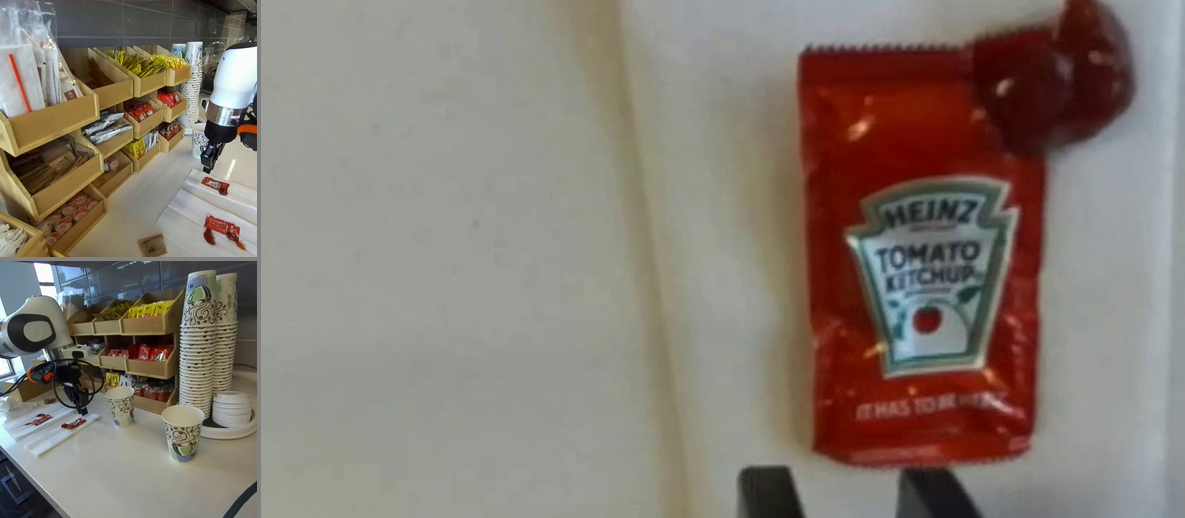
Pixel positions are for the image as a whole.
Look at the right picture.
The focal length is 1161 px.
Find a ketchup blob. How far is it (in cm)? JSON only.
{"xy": [1070, 74], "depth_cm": 17.0}
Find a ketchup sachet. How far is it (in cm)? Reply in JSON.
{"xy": [924, 257], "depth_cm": 18.6}
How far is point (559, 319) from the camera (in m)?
0.199
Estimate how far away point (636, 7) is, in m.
0.175
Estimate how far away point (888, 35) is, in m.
0.174
